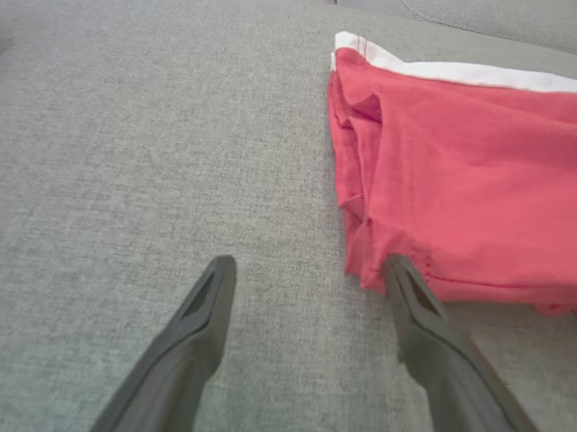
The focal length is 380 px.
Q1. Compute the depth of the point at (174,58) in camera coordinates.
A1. 204 millimetres

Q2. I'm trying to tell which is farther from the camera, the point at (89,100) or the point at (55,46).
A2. the point at (55,46)

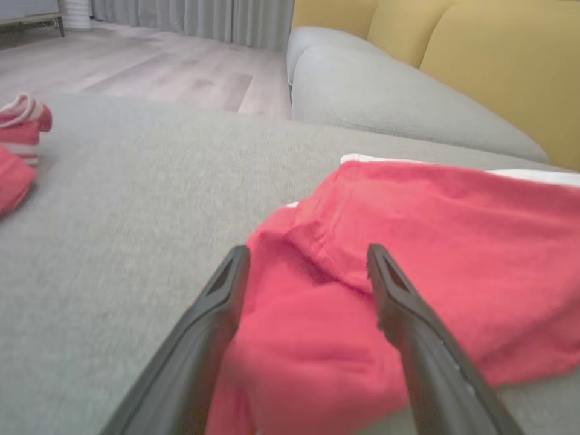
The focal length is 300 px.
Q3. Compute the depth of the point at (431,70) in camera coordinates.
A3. 1366 millimetres

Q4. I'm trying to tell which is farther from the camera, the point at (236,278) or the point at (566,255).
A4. the point at (566,255)

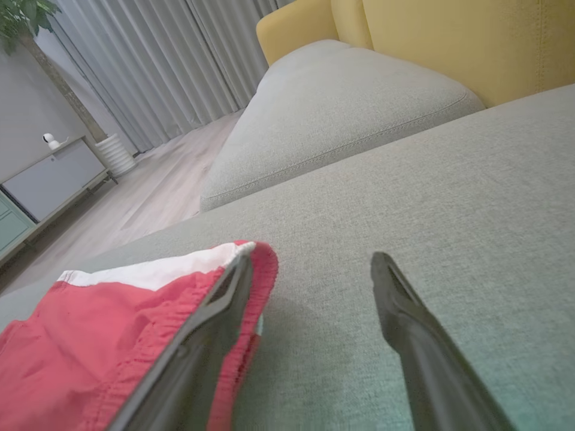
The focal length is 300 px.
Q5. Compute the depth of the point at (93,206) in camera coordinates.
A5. 2546 millimetres

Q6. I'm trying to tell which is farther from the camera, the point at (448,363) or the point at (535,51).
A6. the point at (535,51)

